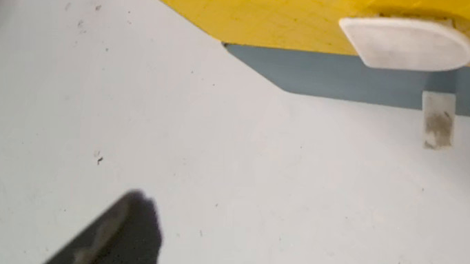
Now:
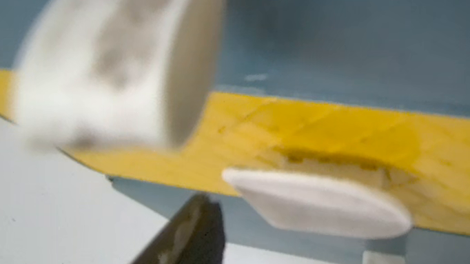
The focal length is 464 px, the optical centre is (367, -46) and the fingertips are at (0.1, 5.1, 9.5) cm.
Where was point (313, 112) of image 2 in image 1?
out of view
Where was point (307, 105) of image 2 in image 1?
out of view
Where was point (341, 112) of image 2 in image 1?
out of view
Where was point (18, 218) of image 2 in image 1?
[155, 43]
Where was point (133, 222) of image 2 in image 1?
[242, 62]
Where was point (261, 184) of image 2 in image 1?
[367, 28]
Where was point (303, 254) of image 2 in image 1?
[370, 101]
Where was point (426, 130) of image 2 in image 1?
out of view
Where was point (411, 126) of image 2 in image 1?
out of view
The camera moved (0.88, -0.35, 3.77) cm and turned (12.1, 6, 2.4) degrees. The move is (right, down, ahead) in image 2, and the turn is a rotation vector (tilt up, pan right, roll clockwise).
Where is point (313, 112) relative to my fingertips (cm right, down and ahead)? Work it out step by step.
Match in image 1: out of view, so can't triangulate
Estimated depth ≈ 8.7 cm
Right of the camera ≈ -1.0 cm
Down from the camera ≈ 2.8 cm
From the fingertips = (right, down, depth) − fingertips = (-1.0, 2.8, 8.7) − (0.1, 5.1, 9.5) = (-1.1, -2.3, -0.8) cm
Would the fingertips close on that exact spot? no
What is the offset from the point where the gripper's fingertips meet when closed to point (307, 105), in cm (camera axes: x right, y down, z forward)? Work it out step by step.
Match in image 1: out of view, so can't triangulate
Estimated depth ≈ 8.6 cm
Right of the camera ≈ -1.1 cm
Down from the camera ≈ 2.6 cm
From the fingertips = (right, down, depth) − fingertips = (-1.1, 2.6, 8.6) − (0.1, 5.1, 9.5) = (-1.2, -2.5, -0.9) cm
Would the fingertips close on that exact spot? no
